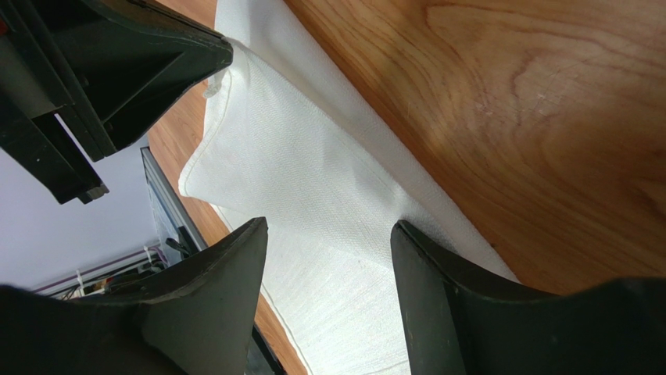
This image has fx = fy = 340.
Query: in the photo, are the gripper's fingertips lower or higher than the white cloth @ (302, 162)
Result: lower
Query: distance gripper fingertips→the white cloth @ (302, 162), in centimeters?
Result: 6.5
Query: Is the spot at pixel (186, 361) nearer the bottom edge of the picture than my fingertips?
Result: yes
